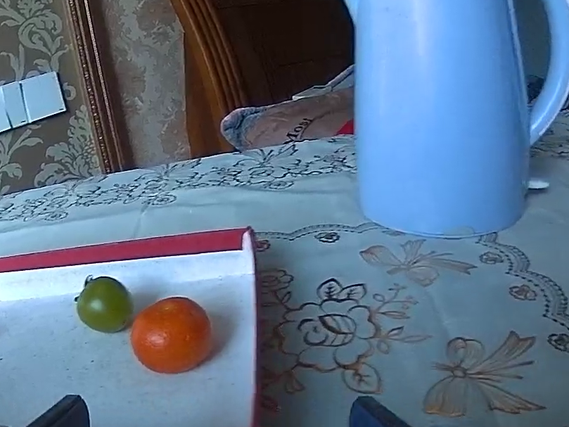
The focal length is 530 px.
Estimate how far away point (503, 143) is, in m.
0.346
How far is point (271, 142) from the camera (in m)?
1.082
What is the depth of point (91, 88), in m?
1.056
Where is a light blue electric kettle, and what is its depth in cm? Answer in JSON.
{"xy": [446, 127], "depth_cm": 34.5}
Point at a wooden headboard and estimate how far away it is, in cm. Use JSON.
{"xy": [267, 32], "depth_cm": 128.1}
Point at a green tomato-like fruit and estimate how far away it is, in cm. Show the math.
Pixel: (103, 302)
Edge pixels: (104, 276), (104, 331)
Size in pixels = 331 − 276 = 55 px
True size ≈ 3.3 cm
Distance from the camera = focal length × true size / size in pixels = 530 × 3.3 / 55 = 31.8 cm
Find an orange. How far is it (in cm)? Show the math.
Pixel: (169, 336)
Edge pixels: (131, 335), (211, 335)
Size in pixels = 211 − 131 = 80 px
True size ≈ 4.2 cm
Distance from the camera = focal length × true size / size in pixels = 530 × 4.2 / 80 = 27.8 cm
